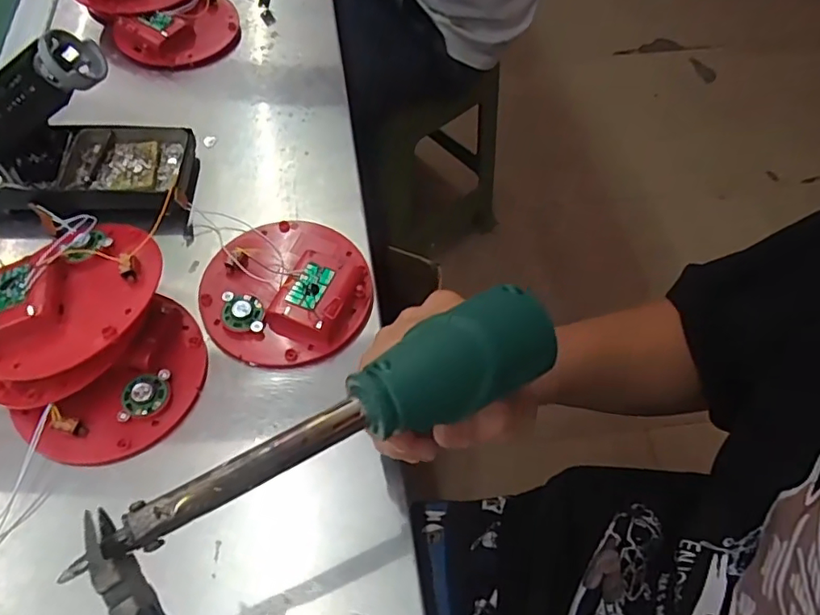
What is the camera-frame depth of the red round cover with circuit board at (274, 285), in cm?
40.0
